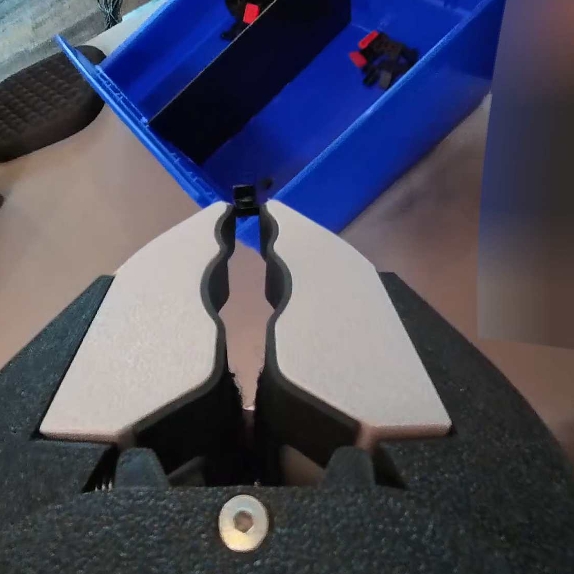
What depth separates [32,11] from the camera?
5.991 feet

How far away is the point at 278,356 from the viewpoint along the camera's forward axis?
3.07 inches

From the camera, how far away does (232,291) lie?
0.307m

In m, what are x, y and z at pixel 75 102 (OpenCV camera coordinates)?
(-0.225, -0.197, 0.397)

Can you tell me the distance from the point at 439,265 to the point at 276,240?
19.1 centimetres

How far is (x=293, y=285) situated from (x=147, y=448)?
4.3 cm

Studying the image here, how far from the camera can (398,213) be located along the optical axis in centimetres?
28.8

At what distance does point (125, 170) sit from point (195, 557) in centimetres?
38.4

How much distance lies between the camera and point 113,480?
0.062m

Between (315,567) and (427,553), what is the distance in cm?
1.3

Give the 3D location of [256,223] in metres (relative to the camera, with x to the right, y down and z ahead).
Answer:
(-0.017, -0.034, 0.208)

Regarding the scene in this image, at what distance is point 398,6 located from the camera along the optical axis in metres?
0.283

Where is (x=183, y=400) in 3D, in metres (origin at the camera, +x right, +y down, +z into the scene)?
(-0.017, 0.018, 0.070)

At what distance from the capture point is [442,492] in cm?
6.2

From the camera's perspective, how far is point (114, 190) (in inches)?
14.62

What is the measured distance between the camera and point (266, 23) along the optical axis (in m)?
0.278
